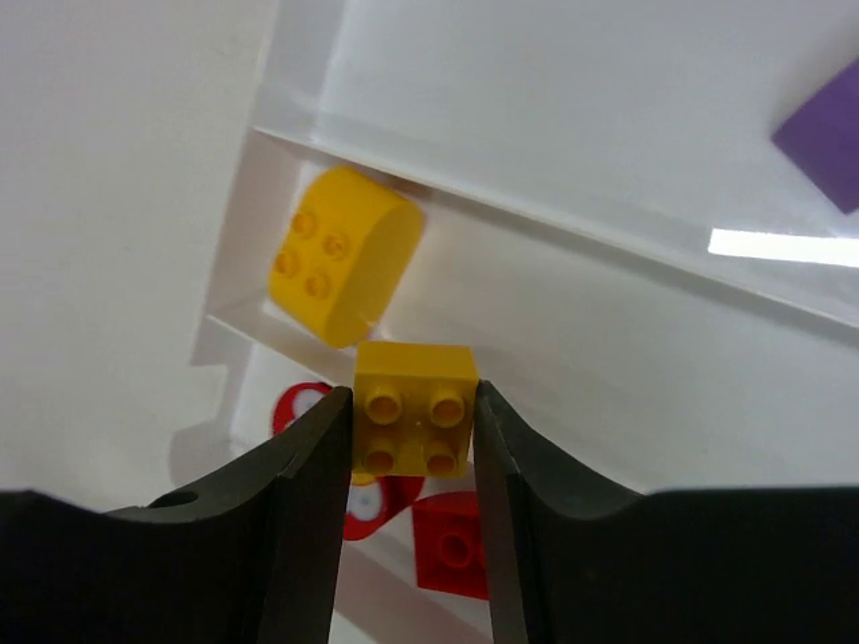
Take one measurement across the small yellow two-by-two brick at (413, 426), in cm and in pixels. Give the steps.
Real span ~ 3.5 cm
Endpoints: (411, 475), (418, 344)
Apparent span = sqrt((418 - 411)**2 + (475 - 344)**2) = 131 px
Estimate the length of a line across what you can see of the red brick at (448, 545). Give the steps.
Real span ~ 3.5 cm
Endpoints: (444, 493), (452, 594)
Apparent span = sqrt((452 - 444)**2 + (594 - 493)**2) = 101 px
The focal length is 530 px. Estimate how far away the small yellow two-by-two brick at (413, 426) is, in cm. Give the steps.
Depth = focal length * real span / apparent span = 530 * 3.5 / 131 = 14.2 cm
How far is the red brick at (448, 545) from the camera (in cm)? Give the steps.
Depth = focal length * real span / apparent span = 530 * 3.5 / 101 = 18.4 cm
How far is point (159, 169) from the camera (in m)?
0.279
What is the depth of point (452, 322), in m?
0.208
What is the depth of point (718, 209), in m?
0.165
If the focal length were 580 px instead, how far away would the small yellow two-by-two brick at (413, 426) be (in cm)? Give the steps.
Depth = focal length * real span / apparent span = 580 * 3.5 / 131 = 15.5 cm
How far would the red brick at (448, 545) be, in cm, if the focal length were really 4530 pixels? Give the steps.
Depth = focal length * real span / apparent span = 4530 * 3.5 / 101 = 157.0 cm
